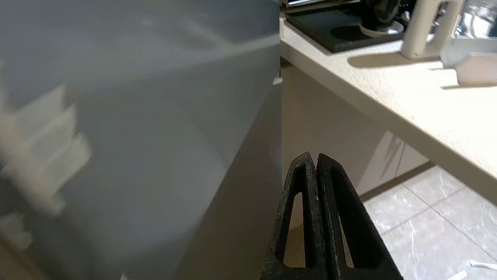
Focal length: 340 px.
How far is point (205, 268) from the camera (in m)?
1.047
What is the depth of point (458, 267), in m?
1.346
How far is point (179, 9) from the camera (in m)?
0.569
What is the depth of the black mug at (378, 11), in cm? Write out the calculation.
Actual size: about 8.4 cm
Opposite edges: (362, 11), (399, 11)
Size in pixels = 399 - 362 = 37 px
Depth = focal length * actual size / size in pixels = 340 * 8.4 / 37 = 77.2 cm
